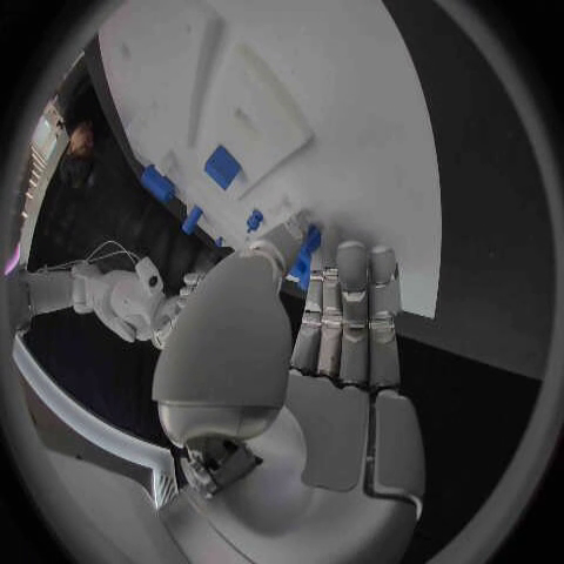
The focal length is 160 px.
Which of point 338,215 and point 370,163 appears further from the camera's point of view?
point 338,215

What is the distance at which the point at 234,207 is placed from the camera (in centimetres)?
17.8

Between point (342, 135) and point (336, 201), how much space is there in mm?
39

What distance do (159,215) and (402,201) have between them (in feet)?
2.744

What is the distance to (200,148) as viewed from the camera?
0.114 m

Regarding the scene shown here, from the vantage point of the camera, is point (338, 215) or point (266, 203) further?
point (266, 203)

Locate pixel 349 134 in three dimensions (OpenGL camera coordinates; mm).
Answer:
(30, 55, -58)

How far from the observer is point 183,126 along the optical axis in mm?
92

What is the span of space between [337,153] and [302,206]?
5.1cm

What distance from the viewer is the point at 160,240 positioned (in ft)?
1.931

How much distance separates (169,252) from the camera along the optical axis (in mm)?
626

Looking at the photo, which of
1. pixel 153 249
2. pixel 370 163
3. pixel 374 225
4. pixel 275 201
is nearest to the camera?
pixel 370 163

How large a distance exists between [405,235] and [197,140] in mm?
173

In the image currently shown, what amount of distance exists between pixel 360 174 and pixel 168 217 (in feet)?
2.647

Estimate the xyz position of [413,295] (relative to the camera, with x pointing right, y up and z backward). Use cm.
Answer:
(11.8, -1.1, -11.6)

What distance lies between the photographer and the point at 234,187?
5.22 inches

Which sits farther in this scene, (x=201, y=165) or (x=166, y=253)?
(x=166, y=253)

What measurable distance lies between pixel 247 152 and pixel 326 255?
0.106m

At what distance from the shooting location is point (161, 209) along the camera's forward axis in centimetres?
57.1

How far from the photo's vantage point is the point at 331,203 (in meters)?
0.100

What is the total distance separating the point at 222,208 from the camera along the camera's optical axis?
7.58 inches

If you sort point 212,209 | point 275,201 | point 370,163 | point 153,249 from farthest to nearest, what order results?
point 153,249, point 212,209, point 275,201, point 370,163

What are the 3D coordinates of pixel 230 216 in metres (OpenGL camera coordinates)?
(-0.074, 0.071, -0.204)
